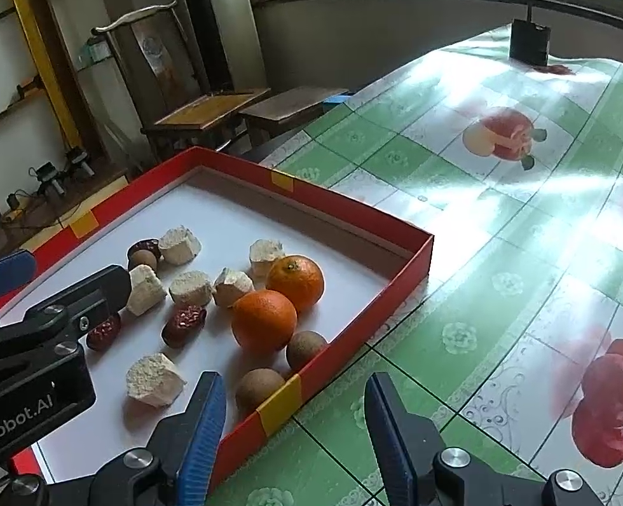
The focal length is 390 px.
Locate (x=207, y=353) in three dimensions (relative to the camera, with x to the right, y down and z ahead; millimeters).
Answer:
(-59, 57, 214)

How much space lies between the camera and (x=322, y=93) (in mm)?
1457

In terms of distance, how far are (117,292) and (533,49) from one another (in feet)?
1.84

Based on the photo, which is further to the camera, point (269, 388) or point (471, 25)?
point (471, 25)

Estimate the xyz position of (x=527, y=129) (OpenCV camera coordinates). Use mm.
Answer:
(224, -131, 348)

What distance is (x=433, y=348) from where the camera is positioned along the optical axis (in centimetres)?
20.7

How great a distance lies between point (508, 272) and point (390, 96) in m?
0.25

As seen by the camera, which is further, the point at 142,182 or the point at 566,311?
the point at 142,182

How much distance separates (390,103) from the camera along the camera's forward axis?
402mm

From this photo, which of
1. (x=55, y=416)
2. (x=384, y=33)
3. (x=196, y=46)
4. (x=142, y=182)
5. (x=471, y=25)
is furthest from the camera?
(x=196, y=46)

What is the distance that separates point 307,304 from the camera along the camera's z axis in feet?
0.72

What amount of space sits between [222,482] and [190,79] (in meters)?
1.85

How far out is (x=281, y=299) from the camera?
0.656ft

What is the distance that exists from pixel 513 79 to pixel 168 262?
1.403ft

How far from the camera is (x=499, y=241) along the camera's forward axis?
0.27 m

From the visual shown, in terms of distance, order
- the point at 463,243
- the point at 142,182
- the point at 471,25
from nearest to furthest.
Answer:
the point at 463,243, the point at 142,182, the point at 471,25

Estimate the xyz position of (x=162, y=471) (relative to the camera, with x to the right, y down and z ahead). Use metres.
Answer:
(-0.030, 0.044, 0.067)

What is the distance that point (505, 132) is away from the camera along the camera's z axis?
1.154 feet

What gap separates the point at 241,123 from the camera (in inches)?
59.20

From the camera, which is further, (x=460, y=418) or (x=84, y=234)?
(x=84, y=234)

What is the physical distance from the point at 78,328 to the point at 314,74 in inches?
75.38

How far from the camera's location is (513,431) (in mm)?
160

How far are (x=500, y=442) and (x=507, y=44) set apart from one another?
55.3 centimetres
